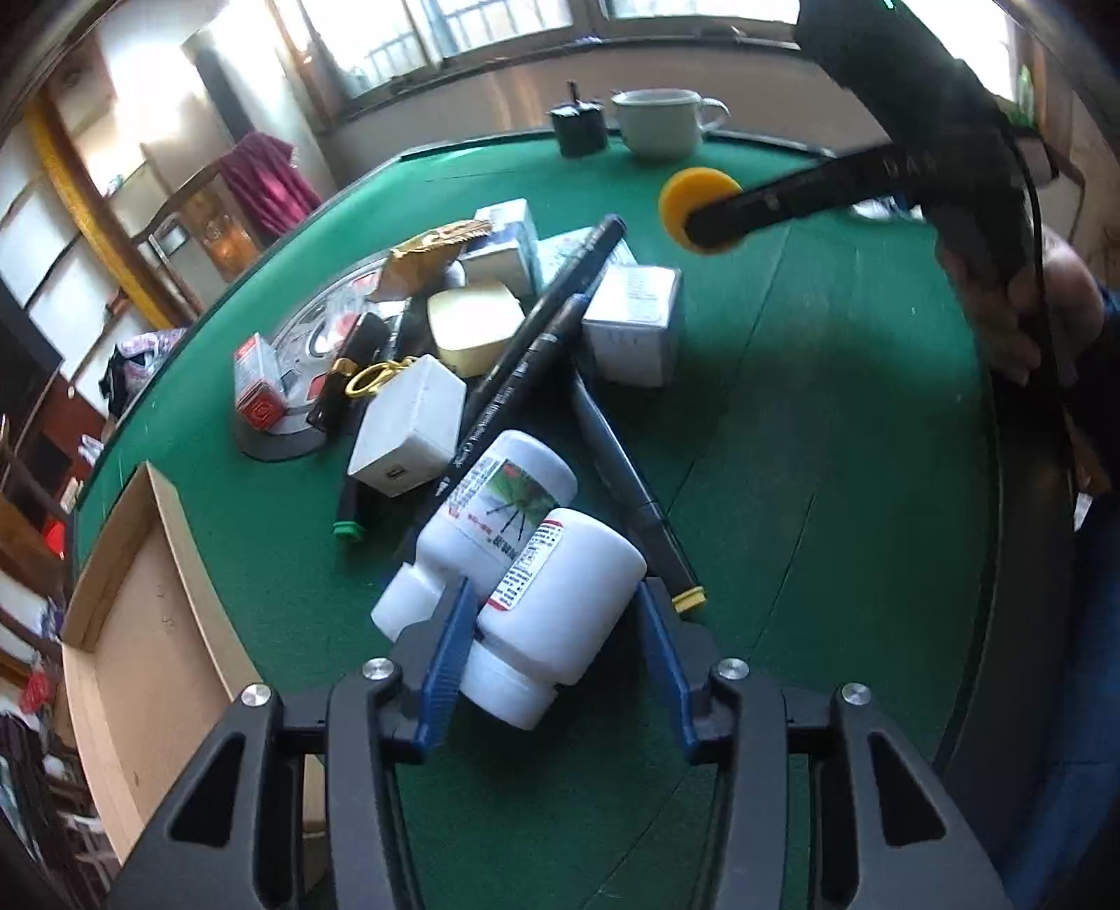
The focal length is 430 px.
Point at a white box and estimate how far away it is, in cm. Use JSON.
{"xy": [406, 440], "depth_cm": 15.5}
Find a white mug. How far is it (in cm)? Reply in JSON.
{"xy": [663, 127], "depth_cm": 29.2}
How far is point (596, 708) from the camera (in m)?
0.12
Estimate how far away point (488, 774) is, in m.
0.12
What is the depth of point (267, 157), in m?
0.73
